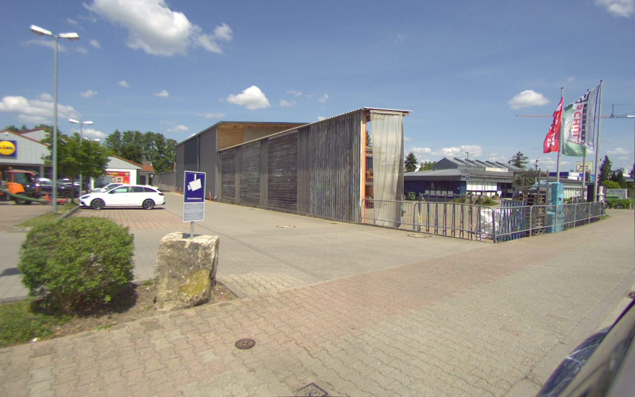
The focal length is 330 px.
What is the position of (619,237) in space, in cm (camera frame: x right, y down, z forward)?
(1047, 140, 1123)

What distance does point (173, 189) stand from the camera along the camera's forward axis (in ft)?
179

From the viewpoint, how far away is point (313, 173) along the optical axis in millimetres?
17899

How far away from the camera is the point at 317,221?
15192mm

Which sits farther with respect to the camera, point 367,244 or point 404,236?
point 404,236

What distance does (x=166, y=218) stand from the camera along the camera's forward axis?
591 inches

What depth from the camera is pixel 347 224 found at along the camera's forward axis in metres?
14.0

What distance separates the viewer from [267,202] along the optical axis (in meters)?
23.1

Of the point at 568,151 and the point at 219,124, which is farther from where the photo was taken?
the point at 219,124

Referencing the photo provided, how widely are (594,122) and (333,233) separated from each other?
795 inches

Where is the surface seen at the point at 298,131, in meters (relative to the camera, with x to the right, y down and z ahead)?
(-0.86, -3.55, 19.22)

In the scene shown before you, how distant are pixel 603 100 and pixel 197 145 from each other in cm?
3700

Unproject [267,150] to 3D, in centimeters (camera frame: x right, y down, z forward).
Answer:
(-319, -297, 2290)

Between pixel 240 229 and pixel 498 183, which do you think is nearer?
pixel 240 229

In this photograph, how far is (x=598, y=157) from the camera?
20.3 meters

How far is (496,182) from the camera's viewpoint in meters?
49.1

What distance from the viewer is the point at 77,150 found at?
18768mm

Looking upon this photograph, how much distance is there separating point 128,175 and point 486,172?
55491 mm

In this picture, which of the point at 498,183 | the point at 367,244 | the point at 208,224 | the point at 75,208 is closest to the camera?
the point at 367,244

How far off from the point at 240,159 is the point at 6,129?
119 feet

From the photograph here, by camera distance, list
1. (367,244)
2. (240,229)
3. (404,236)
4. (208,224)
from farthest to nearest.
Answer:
(208,224)
(240,229)
(404,236)
(367,244)

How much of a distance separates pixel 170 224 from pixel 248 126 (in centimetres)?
2317

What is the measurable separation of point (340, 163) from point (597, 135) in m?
17.0
